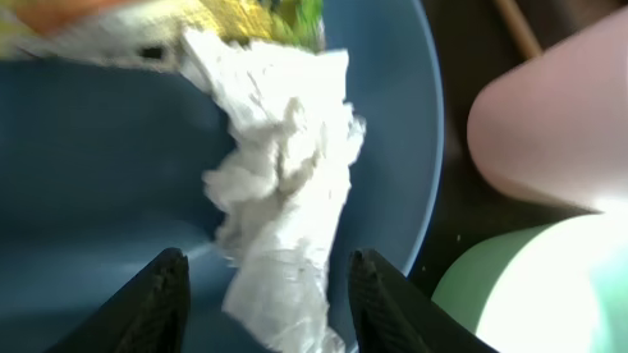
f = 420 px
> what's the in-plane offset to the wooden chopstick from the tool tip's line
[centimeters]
13.0 right / 1.8 up
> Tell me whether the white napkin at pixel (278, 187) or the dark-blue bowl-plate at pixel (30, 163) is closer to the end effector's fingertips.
white napkin
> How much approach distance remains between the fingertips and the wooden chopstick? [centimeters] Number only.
13.0
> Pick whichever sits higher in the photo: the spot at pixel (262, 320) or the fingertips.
the fingertips
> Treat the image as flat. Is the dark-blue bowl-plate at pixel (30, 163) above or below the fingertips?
above
